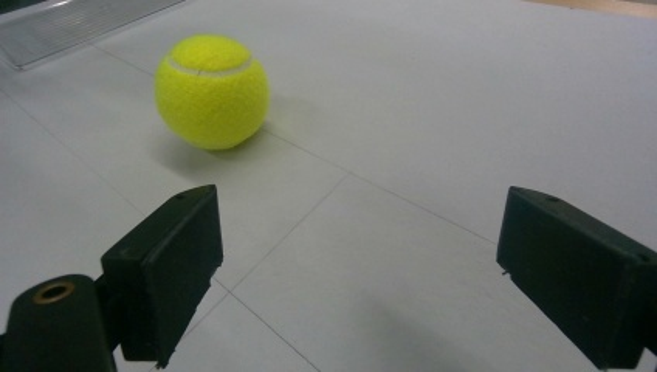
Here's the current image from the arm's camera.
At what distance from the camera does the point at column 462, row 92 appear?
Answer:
24.5cm
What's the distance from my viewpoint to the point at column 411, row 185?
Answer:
18.9cm
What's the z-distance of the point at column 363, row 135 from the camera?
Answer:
22.1cm
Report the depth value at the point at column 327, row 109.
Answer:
24.3cm
